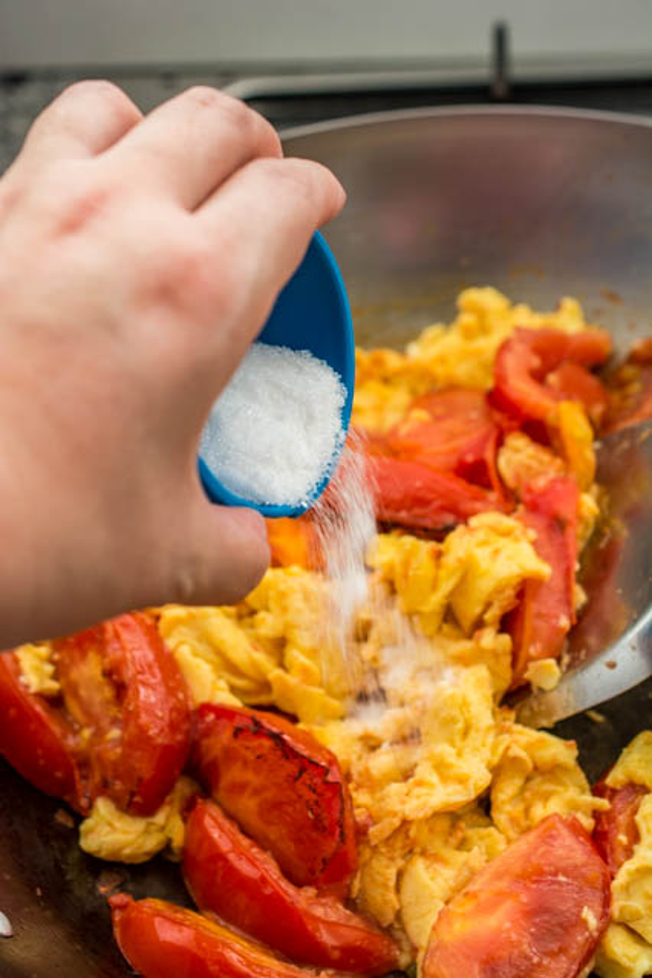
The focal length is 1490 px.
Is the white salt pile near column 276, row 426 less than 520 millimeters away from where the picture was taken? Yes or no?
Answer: Yes
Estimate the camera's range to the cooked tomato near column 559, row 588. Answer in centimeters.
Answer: The cooked tomato near column 559, row 588 sits about 43.1 centimeters away.
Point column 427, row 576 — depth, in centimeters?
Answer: About 43.4 centimeters from the camera.
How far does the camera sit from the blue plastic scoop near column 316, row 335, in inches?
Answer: The depth is 13.7 inches.
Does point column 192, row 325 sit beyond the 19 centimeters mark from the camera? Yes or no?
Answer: Yes
